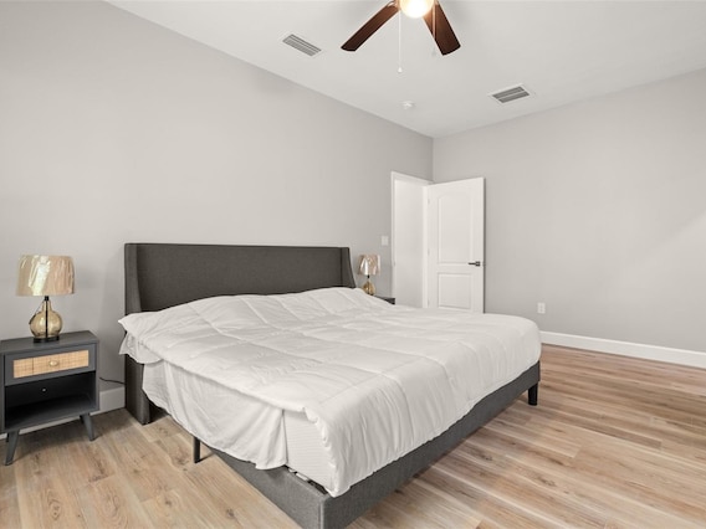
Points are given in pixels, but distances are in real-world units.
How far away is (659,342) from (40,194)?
17.9 feet

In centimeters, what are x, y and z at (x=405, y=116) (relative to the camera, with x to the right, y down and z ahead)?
(68, -188, 475)

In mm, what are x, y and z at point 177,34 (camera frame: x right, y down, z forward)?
(-1396, -1835, 3049)

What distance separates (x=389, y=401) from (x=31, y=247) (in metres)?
2.48

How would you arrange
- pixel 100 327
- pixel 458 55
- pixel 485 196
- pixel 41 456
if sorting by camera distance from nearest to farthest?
pixel 41 456, pixel 100 327, pixel 458 55, pixel 485 196

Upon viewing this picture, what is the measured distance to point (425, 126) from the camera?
5.11 metres

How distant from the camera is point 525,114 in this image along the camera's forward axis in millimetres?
4661

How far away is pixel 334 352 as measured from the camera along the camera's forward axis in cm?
186

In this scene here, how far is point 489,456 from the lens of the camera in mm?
2022

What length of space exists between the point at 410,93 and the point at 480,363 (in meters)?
3.18

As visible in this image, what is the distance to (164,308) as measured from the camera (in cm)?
285

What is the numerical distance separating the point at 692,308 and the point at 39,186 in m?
5.52

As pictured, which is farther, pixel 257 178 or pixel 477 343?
pixel 257 178

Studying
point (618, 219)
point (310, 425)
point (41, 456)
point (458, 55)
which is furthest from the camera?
point (618, 219)

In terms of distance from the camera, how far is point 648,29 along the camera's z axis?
2.86 meters

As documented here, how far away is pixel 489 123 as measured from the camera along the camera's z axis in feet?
16.3

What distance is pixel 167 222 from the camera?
9.88 ft

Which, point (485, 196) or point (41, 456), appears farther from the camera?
point (485, 196)

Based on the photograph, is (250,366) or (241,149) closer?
(250,366)

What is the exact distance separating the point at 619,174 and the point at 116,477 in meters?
5.02

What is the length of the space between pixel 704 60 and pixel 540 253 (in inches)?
91.9

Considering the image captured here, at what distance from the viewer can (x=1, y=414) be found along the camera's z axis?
2.04 m

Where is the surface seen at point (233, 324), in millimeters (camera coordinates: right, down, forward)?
(-788, 399, 2514)
